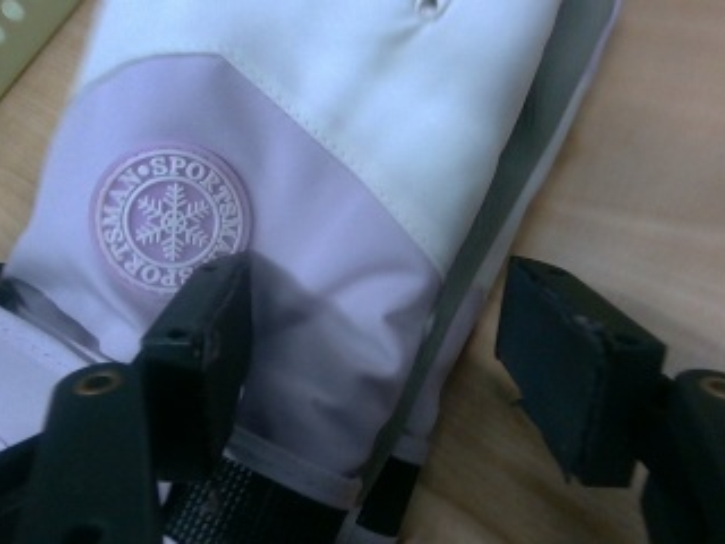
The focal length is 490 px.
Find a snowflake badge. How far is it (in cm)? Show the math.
Pixel: (171, 218)
Endpoints: (105, 254), (233, 172)
Size in pixels = √((233 - 105)² + (254 - 172)²) = 152 px
Real size ≈ 3.1 cm
Distance from the camera = focal length · real size / size in pixels = 490 · 3.1 / 152 = 10.0 cm
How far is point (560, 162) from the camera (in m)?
0.135
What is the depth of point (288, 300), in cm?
9.7
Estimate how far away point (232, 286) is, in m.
0.085
